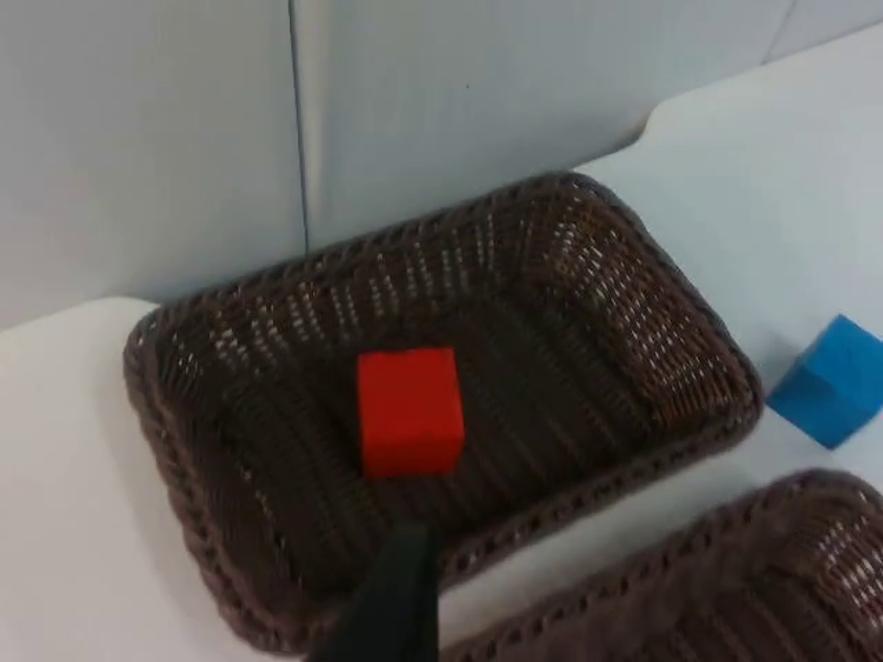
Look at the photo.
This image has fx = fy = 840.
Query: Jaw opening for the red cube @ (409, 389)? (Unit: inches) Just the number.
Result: 1.9
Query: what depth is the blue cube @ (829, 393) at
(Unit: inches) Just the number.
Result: 18.8
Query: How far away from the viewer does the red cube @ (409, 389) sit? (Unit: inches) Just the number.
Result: 16.4
